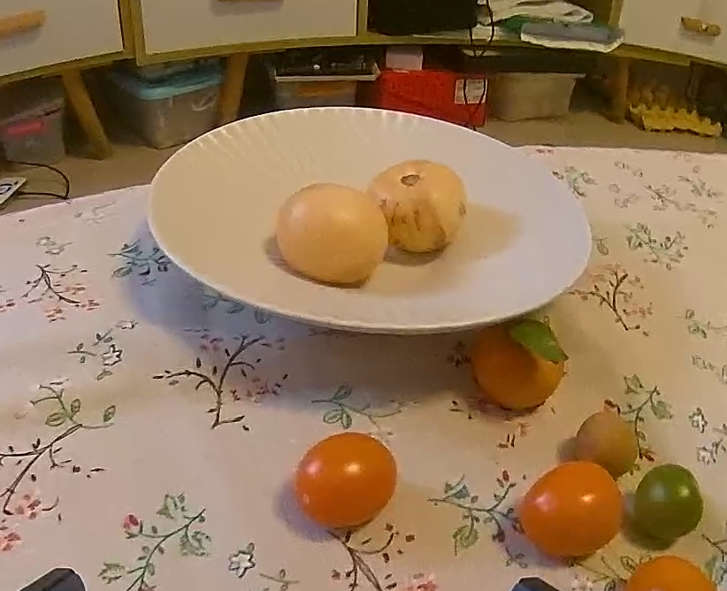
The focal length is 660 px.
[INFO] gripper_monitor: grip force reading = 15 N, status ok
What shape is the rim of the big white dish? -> round
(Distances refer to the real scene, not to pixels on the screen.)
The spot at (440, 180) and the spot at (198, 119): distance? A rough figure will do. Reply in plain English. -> About 921 mm apart.
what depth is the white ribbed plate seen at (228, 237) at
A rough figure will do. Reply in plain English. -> I'd say 303 mm.
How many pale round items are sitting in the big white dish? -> two
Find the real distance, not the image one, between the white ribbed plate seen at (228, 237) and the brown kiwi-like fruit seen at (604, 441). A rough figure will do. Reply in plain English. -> Somewhere around 187 mm.
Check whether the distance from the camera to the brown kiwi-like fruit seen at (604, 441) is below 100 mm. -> nope
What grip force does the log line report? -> 15 N
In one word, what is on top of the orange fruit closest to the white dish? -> leaf
